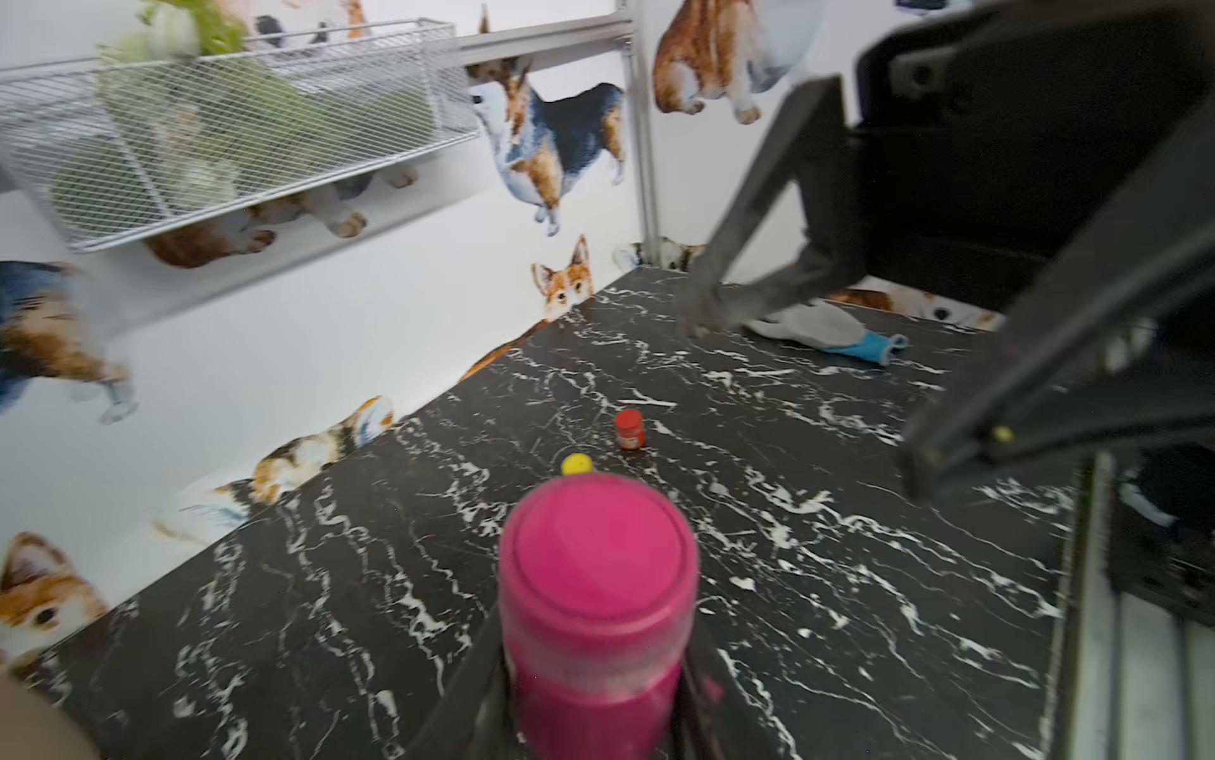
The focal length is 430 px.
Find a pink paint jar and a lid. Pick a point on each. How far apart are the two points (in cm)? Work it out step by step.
Pink paint jar: at (595, 611), depth ≈ 5.9 cm
Lid: at (595, 526), depth ≈ 6.9 cm
Offset across the image ≈ 0.8 cm
Depth offset = 6.9 - 5.9 = 1.0 cm
Distance = √(offset across the image² + depth offset²) = √(0.8² + 1.0²) = 1.3 cm
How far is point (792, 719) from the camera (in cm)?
7.9
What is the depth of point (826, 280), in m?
0.140
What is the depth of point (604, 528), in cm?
6.9
